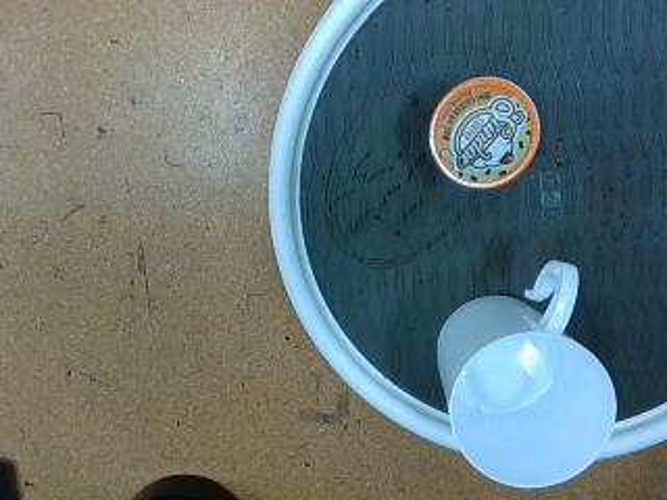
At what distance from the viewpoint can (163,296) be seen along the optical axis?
1.789 ft

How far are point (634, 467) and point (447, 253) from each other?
351mm

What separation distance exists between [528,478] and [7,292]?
45.7cm

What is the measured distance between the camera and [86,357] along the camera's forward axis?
1.835 feet

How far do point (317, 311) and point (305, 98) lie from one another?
0.115 metres

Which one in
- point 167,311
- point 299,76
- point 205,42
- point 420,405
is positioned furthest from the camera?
point 167,311

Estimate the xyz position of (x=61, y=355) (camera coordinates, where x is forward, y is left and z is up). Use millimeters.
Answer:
(559, 246, -93)

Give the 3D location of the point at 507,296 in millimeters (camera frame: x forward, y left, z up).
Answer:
(353, -90, -27)

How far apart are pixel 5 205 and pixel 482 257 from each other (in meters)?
0.403

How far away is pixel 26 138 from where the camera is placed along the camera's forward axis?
1.706ft

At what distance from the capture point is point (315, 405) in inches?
22.19

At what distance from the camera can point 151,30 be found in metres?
0.498

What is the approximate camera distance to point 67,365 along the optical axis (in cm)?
56.1

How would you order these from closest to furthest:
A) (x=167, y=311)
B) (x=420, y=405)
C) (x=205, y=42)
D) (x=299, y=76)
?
1. (x=299, y=76)
2. (x=420, y=405)
3. (x=205, y=42)
4. (x=167, y=311)

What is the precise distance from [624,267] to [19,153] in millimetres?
460

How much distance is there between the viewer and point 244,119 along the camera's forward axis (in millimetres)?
511

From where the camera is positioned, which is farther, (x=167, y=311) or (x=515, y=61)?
(x=167, y=311)

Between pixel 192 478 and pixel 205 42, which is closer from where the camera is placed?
pixel 205 42

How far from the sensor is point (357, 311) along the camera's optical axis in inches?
14.13

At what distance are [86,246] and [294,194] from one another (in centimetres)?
27.2

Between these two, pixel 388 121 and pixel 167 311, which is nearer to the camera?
pixel 388 121

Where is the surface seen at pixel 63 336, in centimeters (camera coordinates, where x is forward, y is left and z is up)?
(55.6, 24.3, -7.6)

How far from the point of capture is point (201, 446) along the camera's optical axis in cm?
57.5
